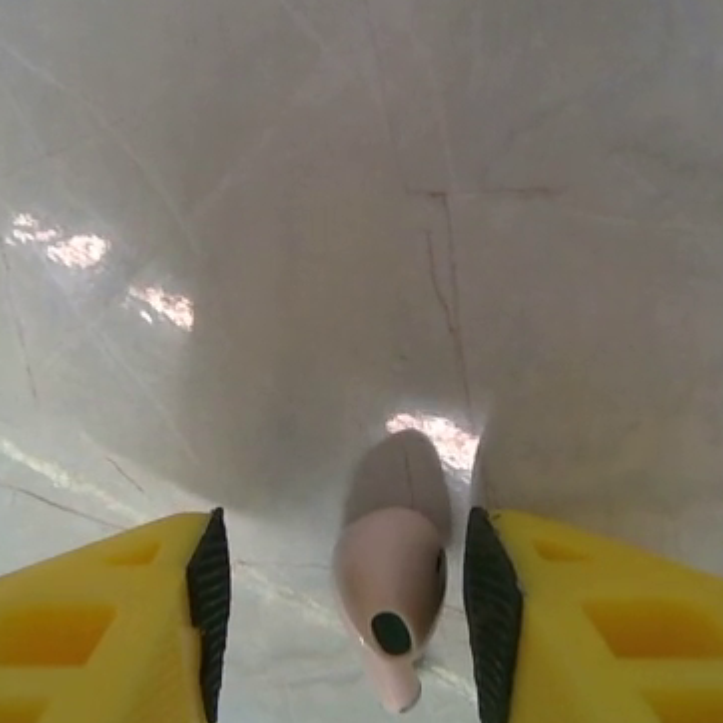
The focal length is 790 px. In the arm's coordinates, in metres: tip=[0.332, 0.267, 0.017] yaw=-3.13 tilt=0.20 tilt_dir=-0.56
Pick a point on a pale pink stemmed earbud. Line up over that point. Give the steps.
Pale pink stemmed earbud: at (392, 576)
Going straight down, the gripper lands at: (344, 552)
Gap right in the image ≈ 0.006 m
Gap up in the image ≈ 0.002 m
Image right, in the arm's axes = (cos(yaw), sin(yaw)) = (cos(-3.13), sin(-3.13)) = (-1.000, -0.012)
Image up, in the arm's axes = (-sin(yaw), cos(yaw)) = (0.012, -1.000)
Move = gap right × image right + gap up × image up = 0.006 × (-1.000, -0.012) + 0.002 × (0.012, -1.000) = (-0.006, -0.002) m
Goal = tip + move = (0.332, 0.267) + (-0.006, -0.002) = (0.326, 0.265) m
Length of the move = √((-0.006)² + (-0.002)²) = 0.006 m
Lined up before the move (within 0.02 m)? 0.006 < 0.02, so yes
